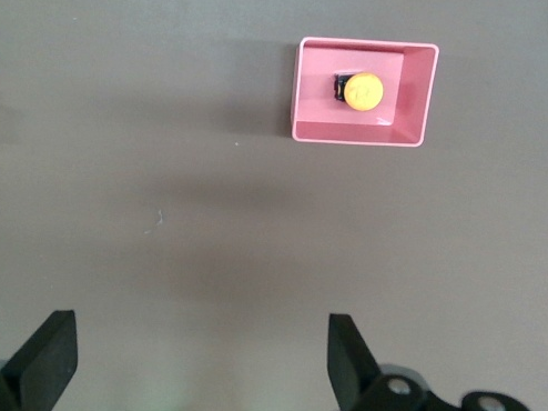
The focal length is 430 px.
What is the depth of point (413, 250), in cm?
58.7
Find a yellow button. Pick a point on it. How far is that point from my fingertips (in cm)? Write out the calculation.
Where the fingertips would meet: pixel (206, 324), depth ≈ 16.4 cm
Yellow button: pixel (362, 92), depth ≈ 43.9 cm
Ahead = object depth - fingertip depth = 43.9 - 16.4 = 27.5 cm
Right of the fingertips ≈ 14.1 cm
Down from the fingertips ≈ -13.7 cm
Total distance = sqrt(ahead^2 + right^2 + down^2) = sqrt(27.5^2 + 14.1^2 + (-13.7)^2) = 33.8 cm
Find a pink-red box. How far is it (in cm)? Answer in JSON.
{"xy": [353, 131], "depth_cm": 50.5}
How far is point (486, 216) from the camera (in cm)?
57.4
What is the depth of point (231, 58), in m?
0.507
